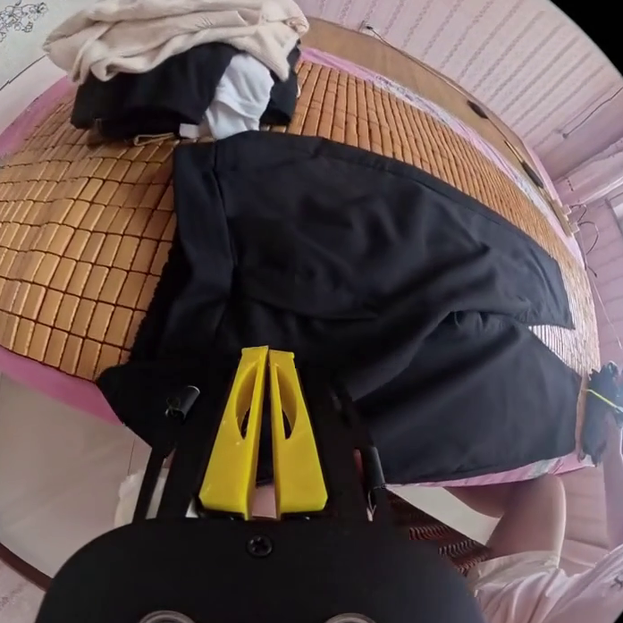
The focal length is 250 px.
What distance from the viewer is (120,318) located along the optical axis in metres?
0.182

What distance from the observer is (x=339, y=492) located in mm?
57

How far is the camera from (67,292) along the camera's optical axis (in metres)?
0.171

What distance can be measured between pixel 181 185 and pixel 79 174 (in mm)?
161

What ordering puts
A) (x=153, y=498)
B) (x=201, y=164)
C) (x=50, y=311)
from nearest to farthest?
(x=153, y=498), (x=50, y=311), (x=201, y=164)

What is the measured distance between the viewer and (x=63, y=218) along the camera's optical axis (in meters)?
0.181

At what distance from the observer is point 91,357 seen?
163mm

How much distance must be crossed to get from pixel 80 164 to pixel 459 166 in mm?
701

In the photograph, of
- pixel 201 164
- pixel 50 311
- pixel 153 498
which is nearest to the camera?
pixel 153 498

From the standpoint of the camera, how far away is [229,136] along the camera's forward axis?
23.0 centimetres

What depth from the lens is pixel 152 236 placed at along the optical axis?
0.213 meters

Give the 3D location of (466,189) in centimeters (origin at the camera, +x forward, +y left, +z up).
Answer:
(45.4, -33.0, 26.1)

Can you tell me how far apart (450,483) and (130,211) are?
52.4 centimetres

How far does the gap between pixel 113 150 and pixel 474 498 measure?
1.003 meters

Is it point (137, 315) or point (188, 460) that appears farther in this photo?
point (137, 315)

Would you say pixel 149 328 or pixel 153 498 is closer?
pixel 153 498

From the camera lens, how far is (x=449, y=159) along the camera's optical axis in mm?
476

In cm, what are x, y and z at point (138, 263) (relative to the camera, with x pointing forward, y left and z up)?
(20.3, 16.2, 5.2)

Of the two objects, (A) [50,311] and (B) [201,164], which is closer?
(A) [50,311]

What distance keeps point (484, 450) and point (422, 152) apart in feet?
1.719

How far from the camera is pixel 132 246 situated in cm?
20.5

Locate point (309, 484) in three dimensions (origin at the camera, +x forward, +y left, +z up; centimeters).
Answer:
(5.9, -0.1, -4.7)

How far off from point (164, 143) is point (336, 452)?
379mm
